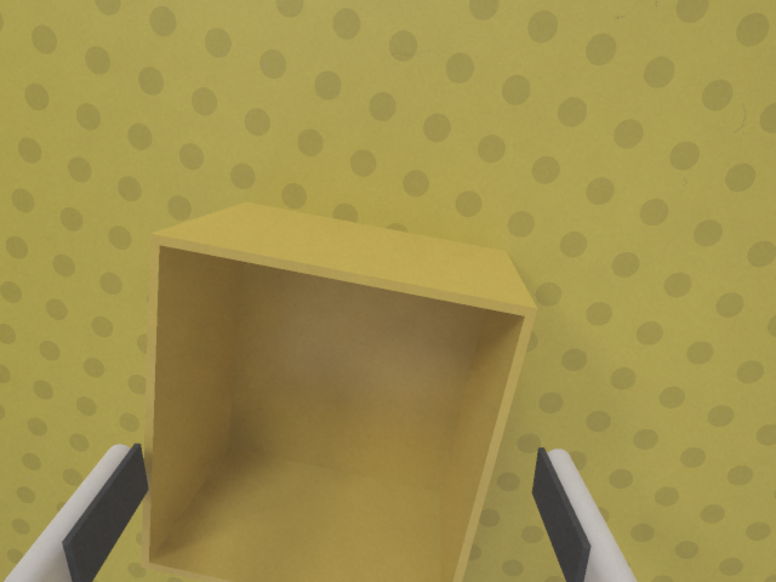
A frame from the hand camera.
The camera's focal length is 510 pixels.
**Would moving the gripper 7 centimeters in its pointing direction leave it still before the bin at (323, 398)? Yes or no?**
No.

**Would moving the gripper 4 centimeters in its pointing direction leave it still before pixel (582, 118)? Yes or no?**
Yes.

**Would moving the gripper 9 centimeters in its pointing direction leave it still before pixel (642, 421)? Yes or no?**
No.

